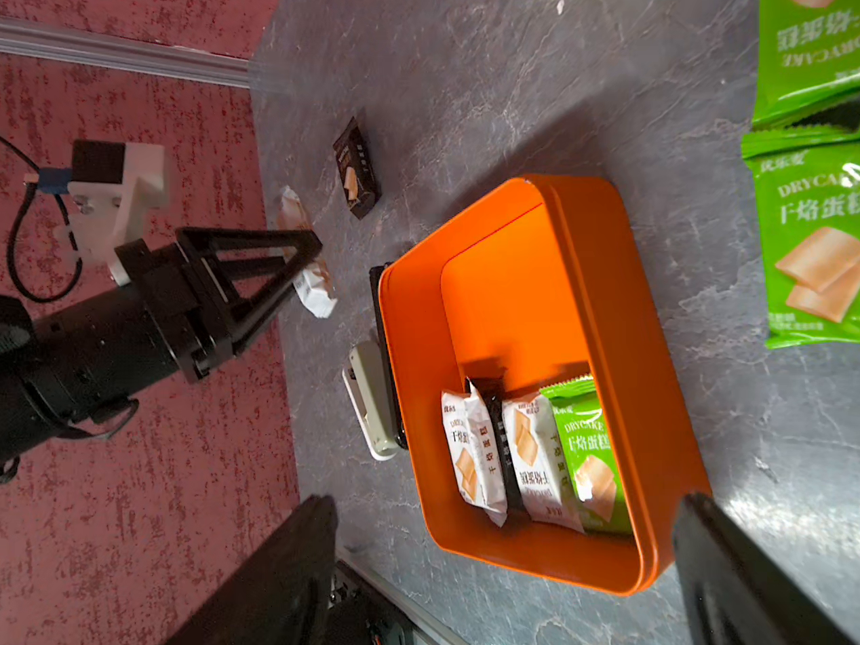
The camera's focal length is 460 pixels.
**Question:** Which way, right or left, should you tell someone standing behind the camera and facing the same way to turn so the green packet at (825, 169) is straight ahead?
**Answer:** right

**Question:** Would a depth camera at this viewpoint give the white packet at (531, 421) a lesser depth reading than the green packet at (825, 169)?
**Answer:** no

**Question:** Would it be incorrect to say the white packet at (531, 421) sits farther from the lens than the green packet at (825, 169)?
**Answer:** no

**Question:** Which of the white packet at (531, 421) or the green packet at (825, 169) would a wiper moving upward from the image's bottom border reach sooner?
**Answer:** the white packet

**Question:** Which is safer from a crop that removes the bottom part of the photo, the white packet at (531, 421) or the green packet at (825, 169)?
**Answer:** the green packet

